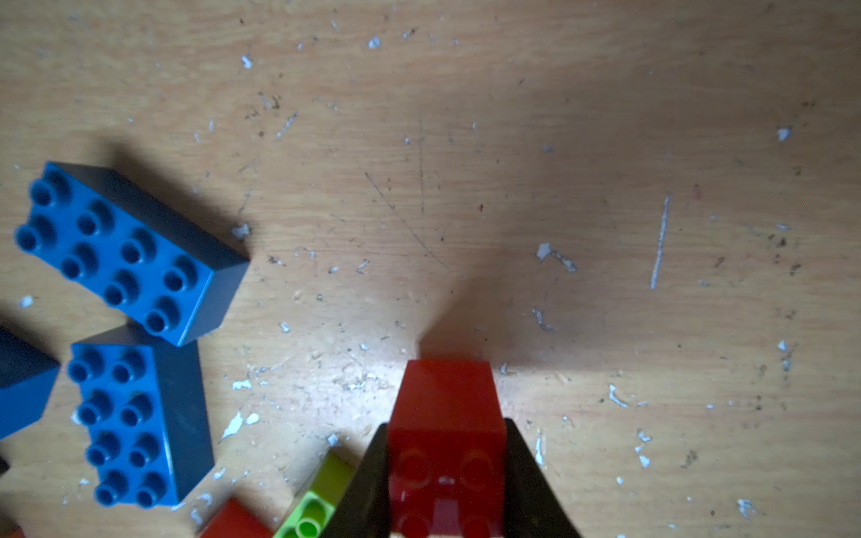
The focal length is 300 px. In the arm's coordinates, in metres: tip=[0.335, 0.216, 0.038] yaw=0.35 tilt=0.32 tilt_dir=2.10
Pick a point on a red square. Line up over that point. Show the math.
Red square: pixel (446, 427)
Going straight down, the gripper lands at: (437, 439)
Gap right in the picture: about 0.004 m
Gap up in the picture: about 0.016 m
Picture right, in the arm's axes = (cos(yaw), sin(yaw)) = (cos(0.35), sin(0.35)) = (0.939, 0.343)
Picture up, in the arm's axes = (-sin(yaw), cos(yaw)) = (-0.343, 0.939)
Move = gap right * picture right + gap up * picture up = 0.004 * (0.939, 0.343) + 0.016 * (-0.343, 0.939) = (-0.002, 0.016) m
New position = tip + move = (0.335, 0.216) + (-0.002, 0.016) = (0.333, 0.232) m
Length of the move = sqrt((-0.002)^2 + 0.016^2) = 0.016 m
Lined up to begin with (within 0.02 m)? 0.016 < 0.02, so yes
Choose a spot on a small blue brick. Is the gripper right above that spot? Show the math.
Small blue brick: pixel (100, 230)
Going straight down, the gripper lands at: (437, 439)
Gap right in the picture: about -0.109 m
Gap up in the picture: about 0.060 m
Picture right, in the arm's axes = (cos(yaw), sin(yaw)) = (cos(0.35), sin(0.35)) = (0.939, 0.343)
Picture up, in the arm's axes = (-sin(yaw), cos(yaw)) = (-0.343, 0.939)
Move = gap right * picture right + gap up * picture up = -0.109 * (0.939, 0.343) + 0.060 * (-0.343, 0.939) = (-0.123, 0.019) m
New position = tip + move = (0.335, 0.216) + (-0.123, 0.019) = (0.212, 0.235) m
Length of the move = sqrt((-0.123)^2 + 0.019^2) = 0.124 m
Lined up (within 0.02 m)? 0.124 >= 0.02, so no
